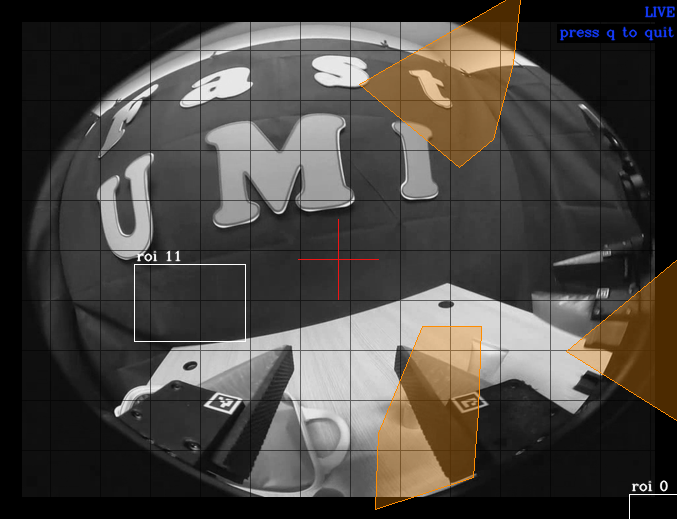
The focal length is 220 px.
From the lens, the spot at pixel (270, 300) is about 23.9 inches away.
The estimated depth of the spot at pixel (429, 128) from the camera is 23.5 inches.
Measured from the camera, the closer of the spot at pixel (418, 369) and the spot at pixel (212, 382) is the spot at pixel (212, 382).
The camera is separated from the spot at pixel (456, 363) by 14.7 inches.
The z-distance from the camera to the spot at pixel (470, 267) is 32.0 inches.
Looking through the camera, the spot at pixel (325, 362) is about 19.3 inches away.
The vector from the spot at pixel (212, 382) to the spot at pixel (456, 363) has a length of 19.3 inches.
